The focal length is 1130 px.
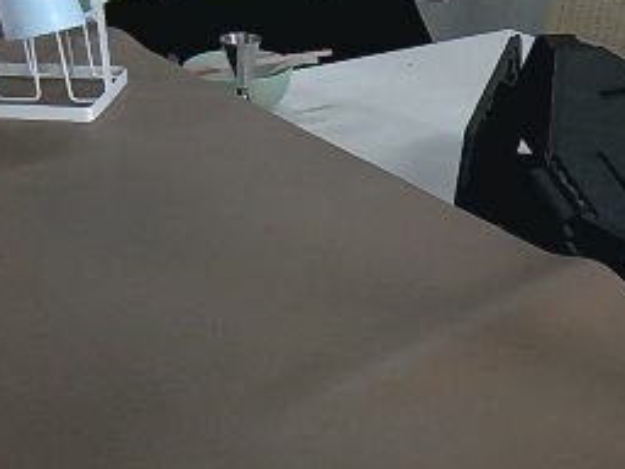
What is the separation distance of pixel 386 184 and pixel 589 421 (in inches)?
14.87

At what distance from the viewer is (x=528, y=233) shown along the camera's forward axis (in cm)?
90.1

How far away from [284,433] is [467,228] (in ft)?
0.994

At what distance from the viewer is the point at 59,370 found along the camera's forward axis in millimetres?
720

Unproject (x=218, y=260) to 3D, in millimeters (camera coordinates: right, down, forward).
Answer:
(-68, 19, 852)

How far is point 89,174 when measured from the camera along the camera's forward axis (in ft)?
3.292

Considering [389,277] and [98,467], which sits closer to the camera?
[98,467]

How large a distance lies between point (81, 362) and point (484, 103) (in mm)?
461

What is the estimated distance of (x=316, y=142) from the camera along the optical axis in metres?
1.071

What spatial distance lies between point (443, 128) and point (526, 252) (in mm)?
561

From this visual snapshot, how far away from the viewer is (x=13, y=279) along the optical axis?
0.831m

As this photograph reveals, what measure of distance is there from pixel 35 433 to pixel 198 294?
17.9 centimetres

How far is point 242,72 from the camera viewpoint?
1355mm

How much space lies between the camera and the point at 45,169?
3.334 ft

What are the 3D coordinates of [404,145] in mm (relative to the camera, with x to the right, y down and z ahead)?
(108, -105, 1336)

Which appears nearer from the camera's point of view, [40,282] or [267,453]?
[267,453]

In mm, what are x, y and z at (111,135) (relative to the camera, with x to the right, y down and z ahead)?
(-184, -91, 1090)

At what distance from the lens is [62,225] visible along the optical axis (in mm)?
911

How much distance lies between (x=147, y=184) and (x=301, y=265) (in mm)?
204

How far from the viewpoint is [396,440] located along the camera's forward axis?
636mm
